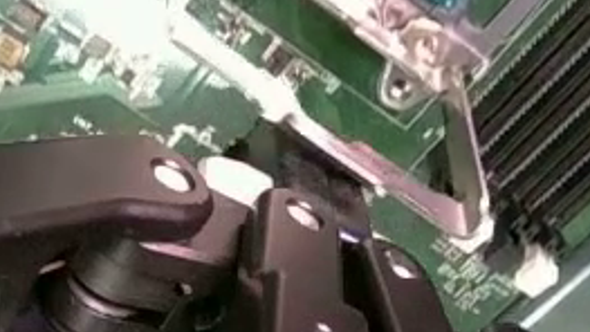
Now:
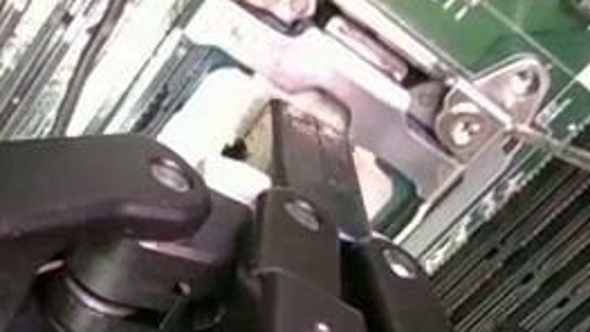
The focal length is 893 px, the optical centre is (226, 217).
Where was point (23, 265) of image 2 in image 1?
on the gripper
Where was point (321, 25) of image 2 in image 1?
out of view
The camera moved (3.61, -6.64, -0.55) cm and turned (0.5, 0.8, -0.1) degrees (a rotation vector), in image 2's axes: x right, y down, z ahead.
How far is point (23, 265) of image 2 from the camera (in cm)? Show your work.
In image 1: it moves with the camera, so can't triangulate
Estimated depth ≈ 10.1 cm
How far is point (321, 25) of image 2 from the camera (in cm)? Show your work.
In image 1: out of view, so can't triangulate
Estimated depth ≈ 16.1 cm
